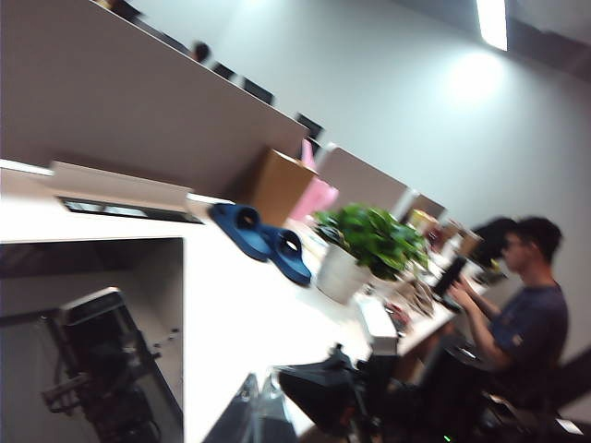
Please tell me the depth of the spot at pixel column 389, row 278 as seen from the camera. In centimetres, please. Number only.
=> 105.7
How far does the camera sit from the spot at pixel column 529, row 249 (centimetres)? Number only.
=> 210.9
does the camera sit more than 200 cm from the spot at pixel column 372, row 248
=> Nope.
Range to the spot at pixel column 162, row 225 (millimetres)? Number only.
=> 950
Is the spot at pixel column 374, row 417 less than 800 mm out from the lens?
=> Yep.
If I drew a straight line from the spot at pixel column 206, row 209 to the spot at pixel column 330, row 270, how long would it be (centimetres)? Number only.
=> 40.3
